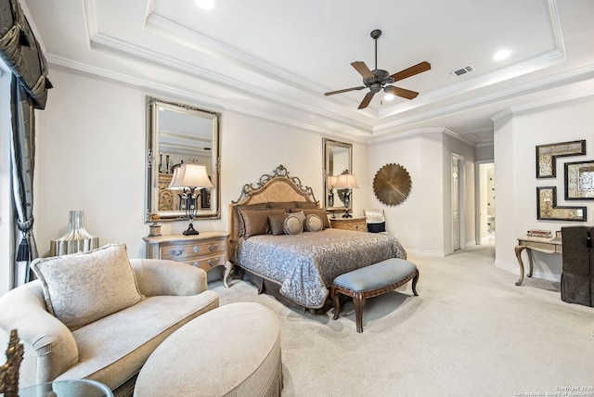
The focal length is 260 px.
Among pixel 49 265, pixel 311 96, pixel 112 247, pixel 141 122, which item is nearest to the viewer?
pixel 49 265

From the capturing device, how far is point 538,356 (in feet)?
6.42

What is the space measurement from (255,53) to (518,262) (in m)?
4.88

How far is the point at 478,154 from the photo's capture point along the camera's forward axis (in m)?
6.70

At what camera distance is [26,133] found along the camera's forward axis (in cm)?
198

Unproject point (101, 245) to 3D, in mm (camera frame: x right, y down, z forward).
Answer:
(-2254, 541, 2947)

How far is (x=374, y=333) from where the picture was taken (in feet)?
7.61

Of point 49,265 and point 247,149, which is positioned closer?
point 49,265

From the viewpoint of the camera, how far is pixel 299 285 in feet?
8.56

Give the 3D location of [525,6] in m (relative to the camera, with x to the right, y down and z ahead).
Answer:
(2.10, -1.76, 2.35)

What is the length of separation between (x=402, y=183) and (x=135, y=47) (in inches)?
203

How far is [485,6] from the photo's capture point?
2.35m

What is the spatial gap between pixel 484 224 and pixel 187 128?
7.92m

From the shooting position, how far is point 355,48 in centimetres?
298

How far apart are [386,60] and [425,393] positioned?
3424mm

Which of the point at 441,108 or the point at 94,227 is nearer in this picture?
the point at 94,227

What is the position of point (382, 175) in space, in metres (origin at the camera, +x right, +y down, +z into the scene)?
(2.02, -0.54, 6.01)

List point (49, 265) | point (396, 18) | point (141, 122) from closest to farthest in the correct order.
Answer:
1. point (49, 265)
2. point (396, 18)
3. point (141, 122)

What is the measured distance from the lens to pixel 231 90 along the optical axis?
138 inches

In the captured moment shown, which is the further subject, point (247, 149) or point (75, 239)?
point (247, 149)

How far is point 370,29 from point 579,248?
336cm

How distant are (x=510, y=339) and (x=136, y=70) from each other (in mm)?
4625

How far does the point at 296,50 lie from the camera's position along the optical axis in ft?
9.88
